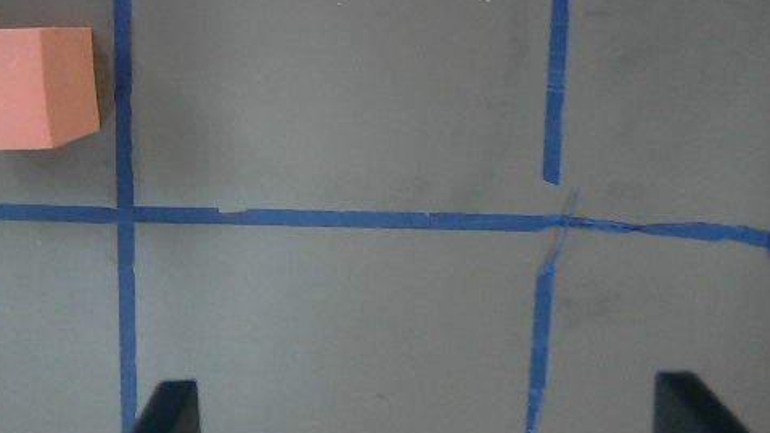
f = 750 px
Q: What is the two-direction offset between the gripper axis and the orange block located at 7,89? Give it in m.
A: Move the gripper 0.188 metres left and 0.054 metres up.
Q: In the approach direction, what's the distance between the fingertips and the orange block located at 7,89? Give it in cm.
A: Still 20.7 centimetres.
